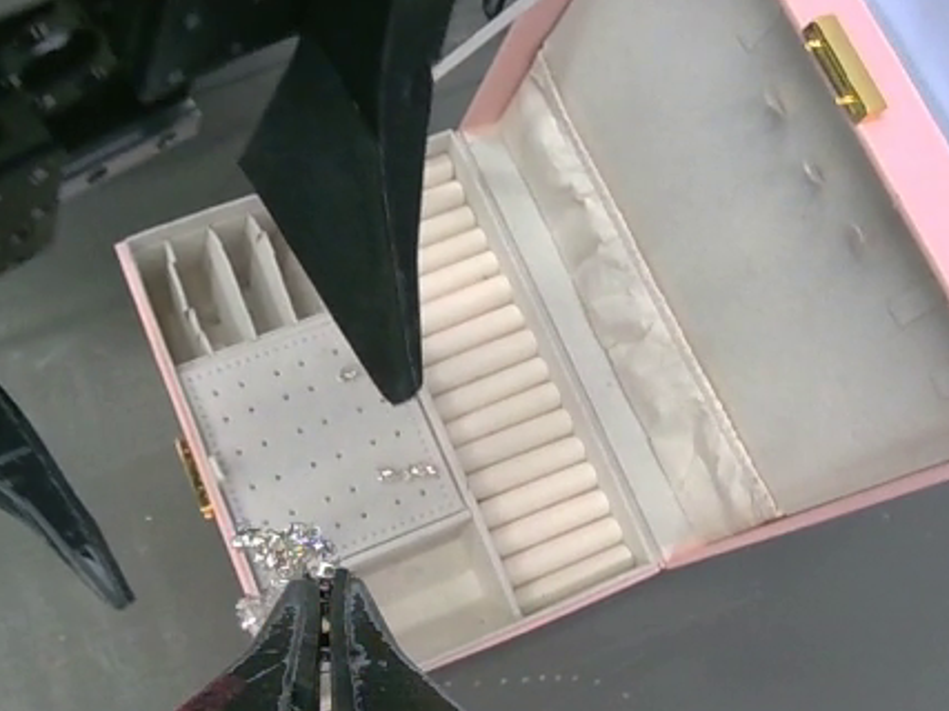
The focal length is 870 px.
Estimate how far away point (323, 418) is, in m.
0.388
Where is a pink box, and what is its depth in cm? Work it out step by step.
Position in the image: (734, 312)
Endpoints: (180, 419), (947, 141)
Span in pixels = sqrt((947 - 180)^2 + (419 - 141)^2) = 816 px
Actual span ≈ 28.3 cm
Depth = focal length * actual span / span in pixels = 870 * 28.3 / 816 = 30.2 cm
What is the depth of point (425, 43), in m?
0.168
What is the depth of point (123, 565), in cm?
44.5
